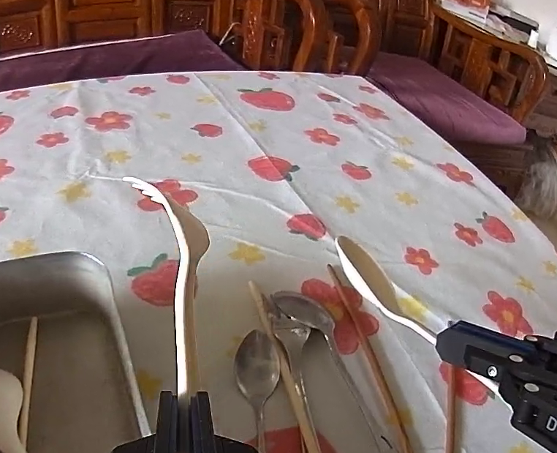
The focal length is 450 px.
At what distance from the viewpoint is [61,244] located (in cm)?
32.7

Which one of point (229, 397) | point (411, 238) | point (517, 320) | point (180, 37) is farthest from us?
point (180, 37)

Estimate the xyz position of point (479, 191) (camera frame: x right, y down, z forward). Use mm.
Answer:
(264, -53, 548)

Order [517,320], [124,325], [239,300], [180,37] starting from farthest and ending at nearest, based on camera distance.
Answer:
[180,37], [517,320], [239,300], [124,325]

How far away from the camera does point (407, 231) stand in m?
0.43

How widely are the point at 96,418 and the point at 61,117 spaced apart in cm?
40.4

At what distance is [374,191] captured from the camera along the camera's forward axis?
482 mm

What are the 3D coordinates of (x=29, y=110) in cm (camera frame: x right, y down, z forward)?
(-31.0, -16.1, 50.4)

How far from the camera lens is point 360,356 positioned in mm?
304

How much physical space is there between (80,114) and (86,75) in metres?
0.46

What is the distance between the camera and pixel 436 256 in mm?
416

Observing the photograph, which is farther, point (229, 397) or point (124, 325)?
point (124, 325)

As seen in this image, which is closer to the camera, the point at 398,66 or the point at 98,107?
the point at 98,107

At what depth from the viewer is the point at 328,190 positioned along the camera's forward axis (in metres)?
0.46

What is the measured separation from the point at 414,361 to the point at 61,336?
0.25 metres

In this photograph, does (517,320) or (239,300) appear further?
(517,320)

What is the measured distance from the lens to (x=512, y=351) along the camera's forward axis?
200 millimetres

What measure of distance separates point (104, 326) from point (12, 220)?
0.15 meters

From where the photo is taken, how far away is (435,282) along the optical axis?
384 millimetres

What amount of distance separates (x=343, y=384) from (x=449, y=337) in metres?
0.09

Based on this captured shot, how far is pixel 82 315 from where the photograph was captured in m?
0.27

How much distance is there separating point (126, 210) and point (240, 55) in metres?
0.85

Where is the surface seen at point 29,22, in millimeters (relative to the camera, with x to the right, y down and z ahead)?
(-633, -588, 1001)
